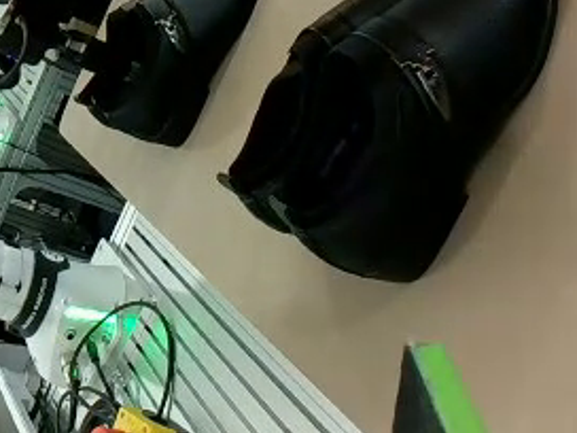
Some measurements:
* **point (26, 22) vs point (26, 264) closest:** point (26, 22)
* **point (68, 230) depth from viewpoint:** 93.8 in
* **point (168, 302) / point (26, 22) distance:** 16.9 in
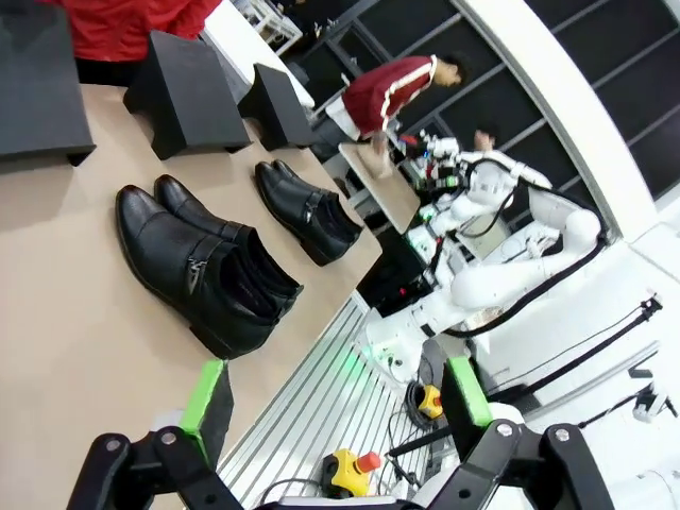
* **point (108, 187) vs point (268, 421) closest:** point (108, 187)
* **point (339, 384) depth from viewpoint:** 34.7 in
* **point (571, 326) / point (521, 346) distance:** 22.6 in
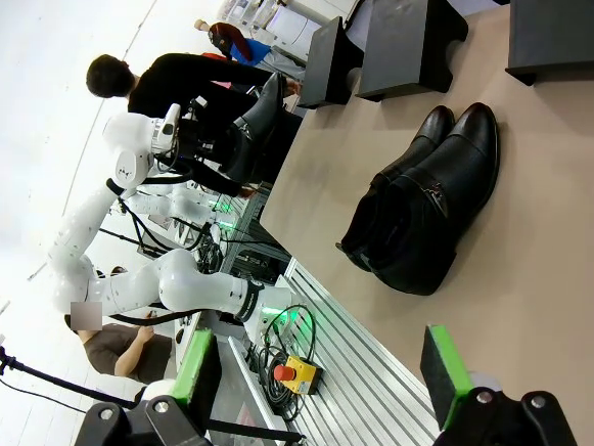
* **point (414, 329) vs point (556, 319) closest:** point (556, 319)
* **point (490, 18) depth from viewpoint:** 20.1 in
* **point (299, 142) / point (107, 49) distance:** 139.8 in
